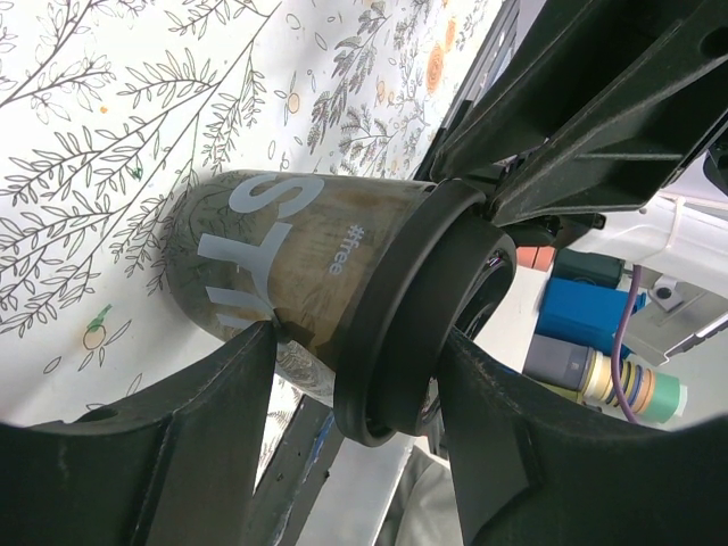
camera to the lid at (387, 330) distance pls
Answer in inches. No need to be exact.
4
